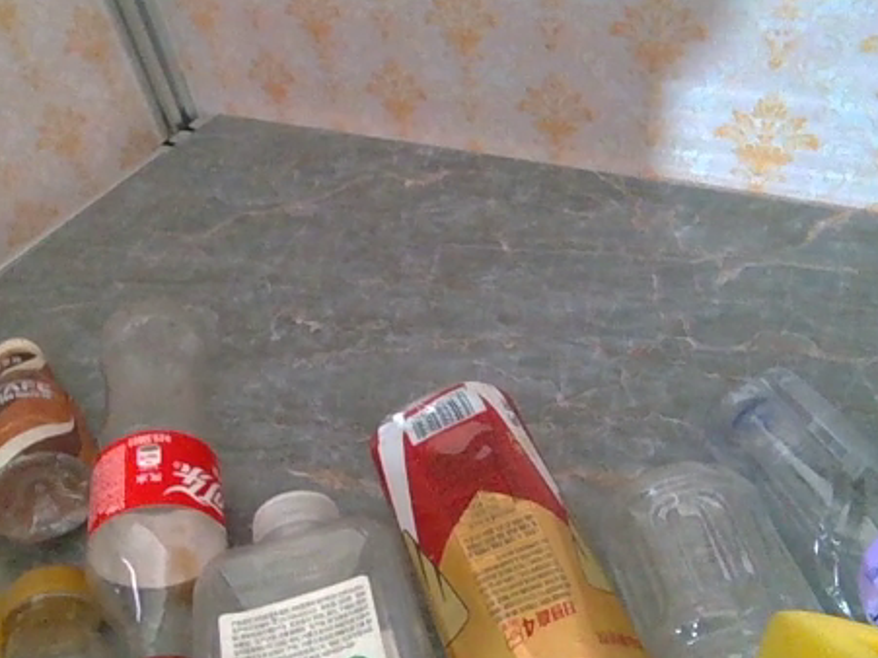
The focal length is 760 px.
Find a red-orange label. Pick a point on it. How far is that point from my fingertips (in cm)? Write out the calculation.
Where the fingertips would meet: at (376, 647), depth: about 9.3 cm
Red-orange label: at (160, 466), depth: about 34.4 cm
Forward = object depth - fingertip depth = 34.4 - 9.3 = 25.1 cm
Right of the fingertips: about -9.7 cm
Down from the fingertips: about 1.2 cm
Straight-line distance = sqrt(forward^2 + right^2 + down^2) = sqrt(25.1^2 + (-9.7)^2 + 1.2^2) = 26.9 cm
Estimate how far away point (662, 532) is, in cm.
27.2
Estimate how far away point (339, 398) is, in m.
0.43
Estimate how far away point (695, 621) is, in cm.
25.0
